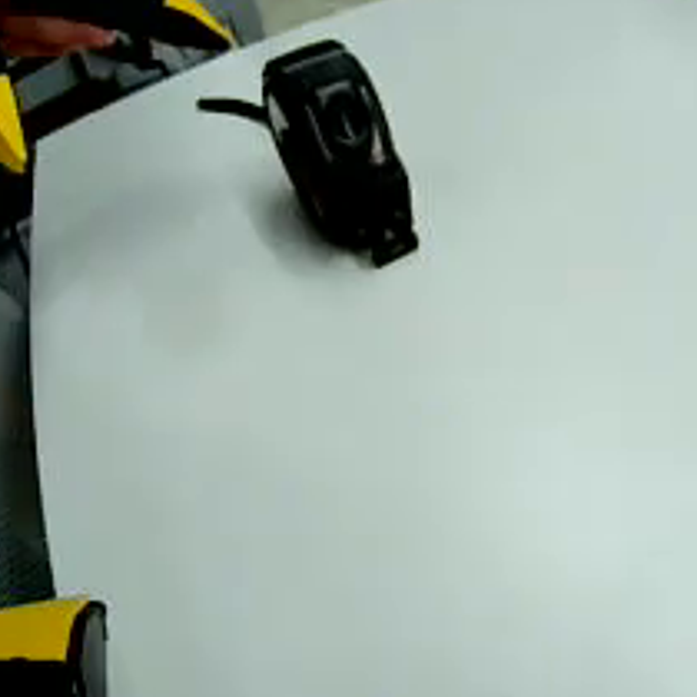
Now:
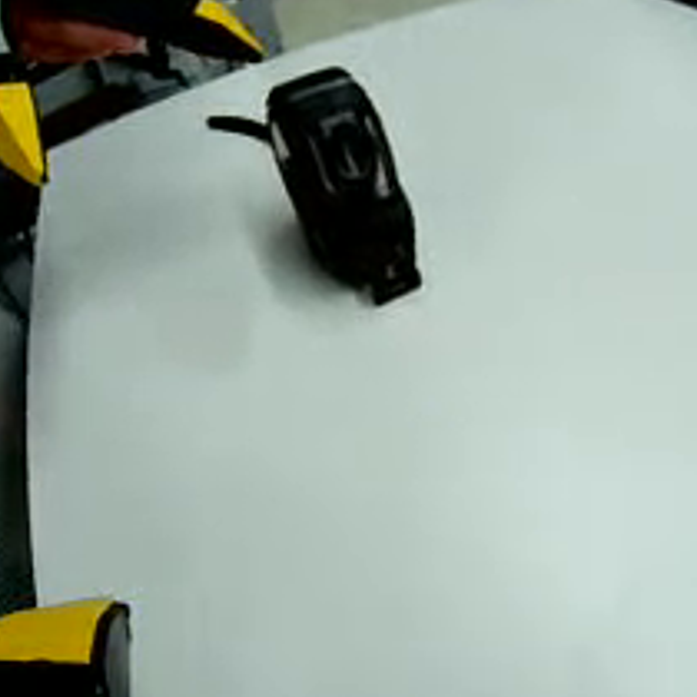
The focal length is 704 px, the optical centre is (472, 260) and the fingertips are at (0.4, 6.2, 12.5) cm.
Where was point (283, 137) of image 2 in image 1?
[280, 109]
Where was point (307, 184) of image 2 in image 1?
[304, 153]
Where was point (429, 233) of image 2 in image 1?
[425, 200]
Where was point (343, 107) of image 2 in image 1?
[339, 77]
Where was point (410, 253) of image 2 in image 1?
[407, 217]
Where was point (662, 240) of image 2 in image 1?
[651, 200]
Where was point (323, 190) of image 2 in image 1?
[321, 158]
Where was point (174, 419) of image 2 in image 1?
[172, 399]
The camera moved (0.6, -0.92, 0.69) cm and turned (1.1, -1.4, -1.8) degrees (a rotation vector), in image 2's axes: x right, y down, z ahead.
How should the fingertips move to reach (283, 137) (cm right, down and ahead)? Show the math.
Same point in image 1: (280, 109)
Lens distortion: too large to triangulate
Depth ≈ 32.4 cm
Right of the camera ≈ -9.0 cm
Down from the camera ≈ -5.9 cm
Offset = (right, down, depth) - fingertips = (-9.0, -5.9, 32.4) - (0.4, 6.2, 12.5) = (-9.4, -12.1, 19.9) cm
Is that point where the fingertips would close? no
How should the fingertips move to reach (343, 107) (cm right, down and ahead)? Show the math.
Same point in image 1: (339, 77)
Lens distortion: too large to triangulate
Depth ≈ 31.2 cm
Right of the camera ≈ -5.9 cm
Down from the camera ≈ -7.0 cm
Offset = (right, down, depth) - fingertips = (-5.9, -7.0, 31.2) - (0.4, 6.2, 12.5) = (-6.3, -13.2, 18.7) cm
Is that point where the fingertips would close? no
